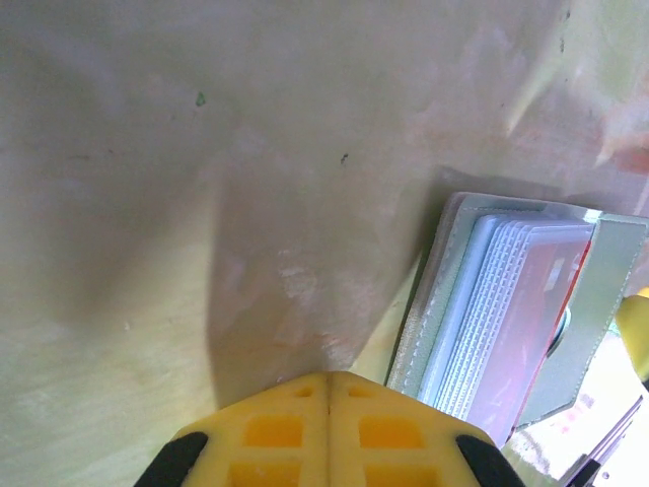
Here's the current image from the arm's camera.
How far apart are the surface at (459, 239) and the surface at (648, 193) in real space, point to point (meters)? 0.182 metres.
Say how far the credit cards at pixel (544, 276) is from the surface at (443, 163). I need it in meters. 0.048 metres.
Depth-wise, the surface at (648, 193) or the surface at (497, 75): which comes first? The surface at (497, 75).
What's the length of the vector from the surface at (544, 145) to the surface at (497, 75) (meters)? 0.039 metres.
